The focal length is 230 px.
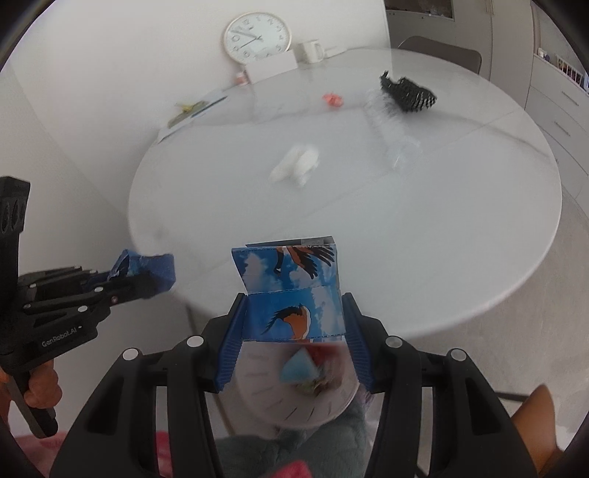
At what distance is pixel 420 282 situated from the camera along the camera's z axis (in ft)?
0.665

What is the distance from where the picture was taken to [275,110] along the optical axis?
478 mm

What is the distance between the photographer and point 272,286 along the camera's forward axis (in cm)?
11.1

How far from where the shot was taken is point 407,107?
33.3cm

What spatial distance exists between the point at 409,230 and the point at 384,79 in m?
0.347

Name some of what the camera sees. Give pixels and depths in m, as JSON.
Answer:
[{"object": "white bin", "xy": [265, 386], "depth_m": 0.455}, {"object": "folded blue bird carton", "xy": [293, 290], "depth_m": 0.111}]

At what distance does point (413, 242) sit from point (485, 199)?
0.143m

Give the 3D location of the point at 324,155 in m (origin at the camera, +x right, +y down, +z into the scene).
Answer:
(0.048, -0.137, 0.338)

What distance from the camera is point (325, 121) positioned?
15.55 inches

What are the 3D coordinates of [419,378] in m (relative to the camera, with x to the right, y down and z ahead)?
(0.038, 0.041, 0.052)

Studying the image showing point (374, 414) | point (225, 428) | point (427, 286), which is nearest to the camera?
point (427, 286)

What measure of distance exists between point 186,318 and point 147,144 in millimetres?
877

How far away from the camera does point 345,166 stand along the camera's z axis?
31.4cm

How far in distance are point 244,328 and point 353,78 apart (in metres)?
0.684

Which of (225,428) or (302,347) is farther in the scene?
(225,428)

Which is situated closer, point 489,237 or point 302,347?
point 489,237

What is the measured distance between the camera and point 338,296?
10.7 centimetres

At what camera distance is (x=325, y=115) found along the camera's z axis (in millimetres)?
411
